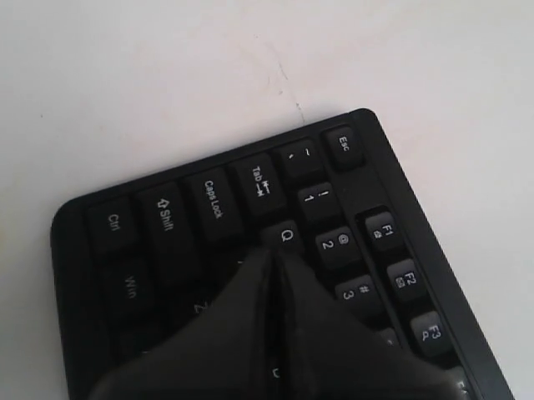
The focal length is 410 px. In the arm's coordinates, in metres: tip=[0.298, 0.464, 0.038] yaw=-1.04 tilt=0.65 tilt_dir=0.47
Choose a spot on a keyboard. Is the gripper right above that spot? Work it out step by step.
Keyboard: pixel (147, 247)
Where the gripper would land: (262, 300)
Gap right in the image ~ -0.043 m
Gap up in the image ~ 0.017 m
Image right, in the arm's axes = (cos(yaw), sin(yaw)) = (cos(-1.04), sin(-1.04)) = (0.506, -0.862)
Image up, in the arm's axes = (-sin(yaw), cos(yaw)) = (0.862, 0.506)
Move = gap right * image right + gap up * image up = -0.043 * (0.506, -0.862) + 0.017 * (0.862, 0.506) = (-0.007, 0.046) m
Goal = tip + move = (0.298, 0.464) + (-0.007, 0.046) = (0.291, 0.510) m
Length of the move = sqrt((-0.007)**2 + 0.046**2) = 0.047 m
Lined up (within 0.02 m)? 0.047 >= 0.02, so no
